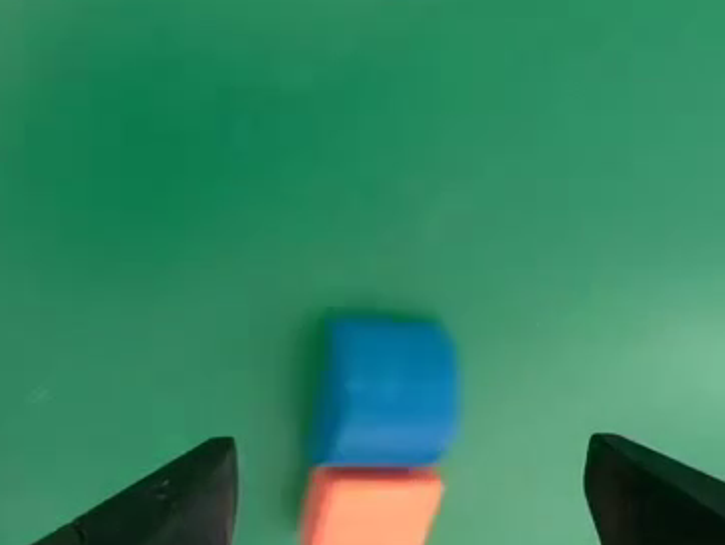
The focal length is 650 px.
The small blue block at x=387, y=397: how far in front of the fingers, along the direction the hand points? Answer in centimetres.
Estimated 5.0 cm.

